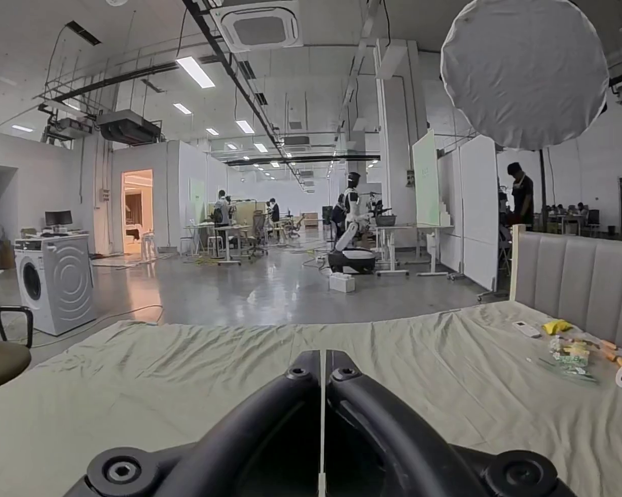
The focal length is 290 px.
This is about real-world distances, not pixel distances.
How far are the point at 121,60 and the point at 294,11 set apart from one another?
538.4 cm

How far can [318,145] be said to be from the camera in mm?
7869

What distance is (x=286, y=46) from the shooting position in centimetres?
322.4

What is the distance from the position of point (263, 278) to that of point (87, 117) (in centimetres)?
614.2

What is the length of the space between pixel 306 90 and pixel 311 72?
857mm

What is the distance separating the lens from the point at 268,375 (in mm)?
808

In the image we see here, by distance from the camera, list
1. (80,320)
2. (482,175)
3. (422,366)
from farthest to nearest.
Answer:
(482,175), (80,320), (422,366)

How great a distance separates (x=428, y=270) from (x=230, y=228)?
402.2 centimetres

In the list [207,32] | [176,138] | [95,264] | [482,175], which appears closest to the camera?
[482,175]

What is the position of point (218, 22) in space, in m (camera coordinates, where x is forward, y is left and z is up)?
(2.552, 1.111, 2.601)

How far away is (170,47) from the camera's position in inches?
191.13

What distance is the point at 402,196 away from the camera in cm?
580.1

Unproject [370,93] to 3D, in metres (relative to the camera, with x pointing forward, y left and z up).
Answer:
(6.732, -1.554, 4.057)

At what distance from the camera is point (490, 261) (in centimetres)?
270.1

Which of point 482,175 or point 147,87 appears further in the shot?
point 147,87

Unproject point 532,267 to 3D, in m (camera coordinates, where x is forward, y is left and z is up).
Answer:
(1.049, -0.992, -0.105)

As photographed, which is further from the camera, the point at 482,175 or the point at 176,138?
the point at 176,138

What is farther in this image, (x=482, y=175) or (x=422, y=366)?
(x=482, y=175)

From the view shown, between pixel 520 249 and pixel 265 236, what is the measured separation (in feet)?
20.071

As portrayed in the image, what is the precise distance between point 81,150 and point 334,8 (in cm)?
703.3

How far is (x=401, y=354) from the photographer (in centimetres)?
88.3

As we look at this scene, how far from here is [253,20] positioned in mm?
2605

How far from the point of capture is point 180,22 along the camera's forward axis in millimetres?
4185
